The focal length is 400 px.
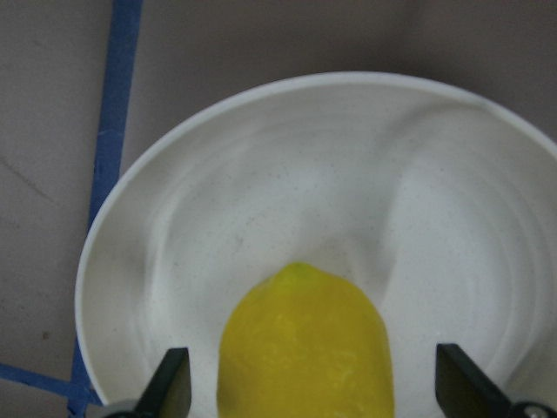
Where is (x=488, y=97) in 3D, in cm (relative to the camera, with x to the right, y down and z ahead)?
(7.1, -3.8, 13.9)

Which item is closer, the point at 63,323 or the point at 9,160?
the point at 9,160

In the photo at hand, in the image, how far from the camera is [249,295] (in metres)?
0.142

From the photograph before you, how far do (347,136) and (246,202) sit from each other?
46mm

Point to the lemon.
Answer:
(304, 347)

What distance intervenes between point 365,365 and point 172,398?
59 mm

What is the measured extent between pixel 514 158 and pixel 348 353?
0.083 meters

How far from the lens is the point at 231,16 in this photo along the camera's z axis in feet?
0.444

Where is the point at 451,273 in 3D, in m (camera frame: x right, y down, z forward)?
(0.067, 0.027, 0.162)

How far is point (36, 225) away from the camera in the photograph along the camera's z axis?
170 mm

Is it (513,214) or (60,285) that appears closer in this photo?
(513,214)

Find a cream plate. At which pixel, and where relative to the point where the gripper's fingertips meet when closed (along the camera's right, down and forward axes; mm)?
[261, 158], offset (-19, -78, -12)

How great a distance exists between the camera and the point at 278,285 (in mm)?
131

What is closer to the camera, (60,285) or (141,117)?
(141,117)

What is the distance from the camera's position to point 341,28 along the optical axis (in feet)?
0.442

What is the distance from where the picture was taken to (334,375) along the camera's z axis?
0.114 meters

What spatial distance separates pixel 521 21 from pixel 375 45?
47 millimetres

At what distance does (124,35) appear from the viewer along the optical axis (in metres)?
0.140

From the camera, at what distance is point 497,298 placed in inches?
6.45
